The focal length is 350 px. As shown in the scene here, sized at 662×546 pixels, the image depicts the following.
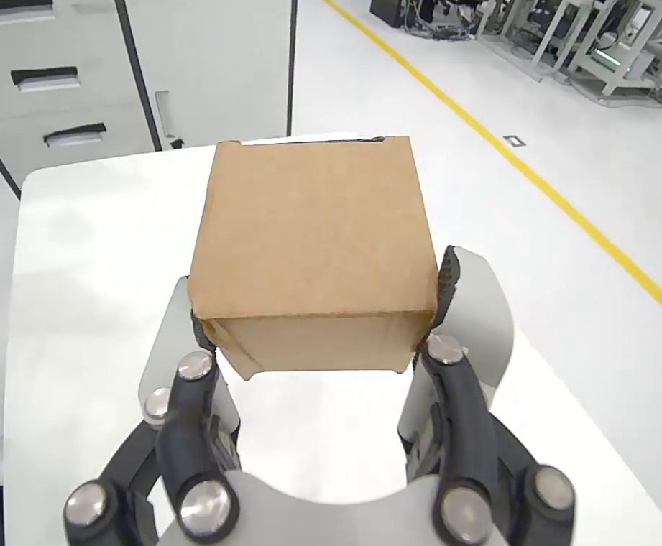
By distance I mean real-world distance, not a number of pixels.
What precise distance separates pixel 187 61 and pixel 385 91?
1.90m

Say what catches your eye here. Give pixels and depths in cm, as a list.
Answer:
- carton [313, 248]: 10.6 cm

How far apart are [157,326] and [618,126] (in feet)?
11.64

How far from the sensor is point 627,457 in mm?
1012

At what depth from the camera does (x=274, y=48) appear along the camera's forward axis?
841 millimetres

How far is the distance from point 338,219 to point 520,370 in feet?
1.40

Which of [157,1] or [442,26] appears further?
[442,26]

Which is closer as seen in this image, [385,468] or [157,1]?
[385,468]

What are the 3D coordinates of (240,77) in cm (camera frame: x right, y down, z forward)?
(-23.2, -48.4, 86.7)

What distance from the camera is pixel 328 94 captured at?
7.401 ft

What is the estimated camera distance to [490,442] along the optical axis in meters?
0.07

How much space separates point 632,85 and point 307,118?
9.853 feet

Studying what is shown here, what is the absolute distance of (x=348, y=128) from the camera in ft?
6.68

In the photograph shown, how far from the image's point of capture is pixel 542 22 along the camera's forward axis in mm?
3291

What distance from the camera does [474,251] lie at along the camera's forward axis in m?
1.52

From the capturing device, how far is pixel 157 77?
80.0 centimetres

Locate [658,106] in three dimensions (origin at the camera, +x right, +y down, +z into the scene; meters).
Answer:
(3.173, -1.622, 3.071)

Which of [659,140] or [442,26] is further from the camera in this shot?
[442,26]
